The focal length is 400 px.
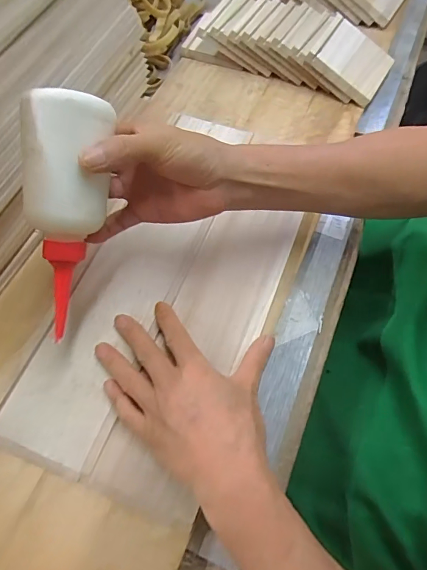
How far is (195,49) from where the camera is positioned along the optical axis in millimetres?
514

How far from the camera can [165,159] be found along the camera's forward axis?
0.27 metres

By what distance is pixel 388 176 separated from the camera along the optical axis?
308 millimetres

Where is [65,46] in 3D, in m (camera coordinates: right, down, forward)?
(-0.146, -0.236, 0.381)

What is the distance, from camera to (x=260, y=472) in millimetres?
262

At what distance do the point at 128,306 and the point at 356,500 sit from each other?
0.27 meters

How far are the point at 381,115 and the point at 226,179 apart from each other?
0.30 metres

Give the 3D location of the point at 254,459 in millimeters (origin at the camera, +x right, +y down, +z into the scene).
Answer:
(27, 111, 267)

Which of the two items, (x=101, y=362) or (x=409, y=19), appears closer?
(x=101, y=362)

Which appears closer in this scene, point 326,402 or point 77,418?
point 77,418

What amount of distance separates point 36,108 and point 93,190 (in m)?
0.06

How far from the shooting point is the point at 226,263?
15.66 inches

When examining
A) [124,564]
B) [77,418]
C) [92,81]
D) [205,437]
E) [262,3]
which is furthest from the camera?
[262,3]

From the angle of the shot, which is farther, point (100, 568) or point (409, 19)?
point (409, 19)

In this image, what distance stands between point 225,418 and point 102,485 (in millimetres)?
121

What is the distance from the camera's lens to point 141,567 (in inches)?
12.10

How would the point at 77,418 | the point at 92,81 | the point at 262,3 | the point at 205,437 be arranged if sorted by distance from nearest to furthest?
1. the point at 205,437
2. the point at 77,418
3. the point at 92,81
4. the point at 262,3

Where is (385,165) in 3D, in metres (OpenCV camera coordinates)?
(0.138, -0.096, 0.303)

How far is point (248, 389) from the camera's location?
315mm

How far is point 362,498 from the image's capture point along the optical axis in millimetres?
368

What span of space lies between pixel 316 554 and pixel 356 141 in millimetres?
293

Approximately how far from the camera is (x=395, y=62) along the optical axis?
0.49 m

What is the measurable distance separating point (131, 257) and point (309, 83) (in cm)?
31.7
